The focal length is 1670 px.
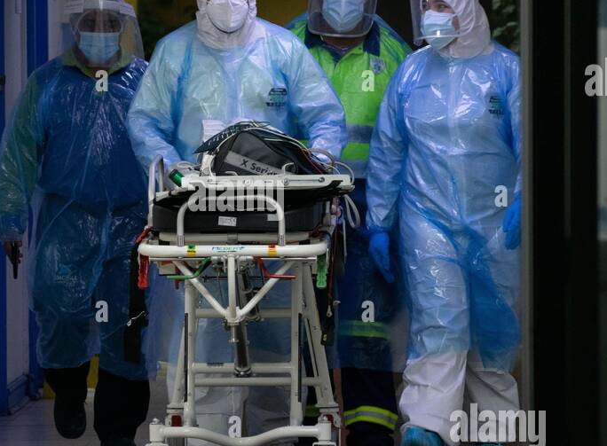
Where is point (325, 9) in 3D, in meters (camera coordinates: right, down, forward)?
(0.07, -0.70, 5.47)

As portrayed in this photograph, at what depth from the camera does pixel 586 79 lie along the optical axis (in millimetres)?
2740

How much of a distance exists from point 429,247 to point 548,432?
2.40m

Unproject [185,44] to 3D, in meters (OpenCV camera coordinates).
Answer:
(-0.37, -0.56, 5.27)

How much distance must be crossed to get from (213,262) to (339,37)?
1187mm

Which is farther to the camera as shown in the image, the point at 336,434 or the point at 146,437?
the point at 146,437

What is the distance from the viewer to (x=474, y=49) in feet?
17.5

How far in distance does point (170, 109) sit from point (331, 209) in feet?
2.26

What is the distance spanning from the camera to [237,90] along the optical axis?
5.24 m

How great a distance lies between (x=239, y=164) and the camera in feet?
15.7

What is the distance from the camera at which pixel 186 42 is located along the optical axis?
17.3 ft

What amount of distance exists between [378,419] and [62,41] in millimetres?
2574

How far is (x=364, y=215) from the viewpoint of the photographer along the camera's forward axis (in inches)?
215

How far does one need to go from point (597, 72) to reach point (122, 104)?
308 centimetres

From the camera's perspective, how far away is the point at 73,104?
5.58 m

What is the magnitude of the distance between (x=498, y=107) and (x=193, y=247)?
1.23 meters

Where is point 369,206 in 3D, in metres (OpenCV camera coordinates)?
(0.21, -0.05, 5.30)

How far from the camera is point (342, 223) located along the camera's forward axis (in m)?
5.01

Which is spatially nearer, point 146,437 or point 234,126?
point 234,126

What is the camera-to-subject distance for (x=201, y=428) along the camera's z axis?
480 cm
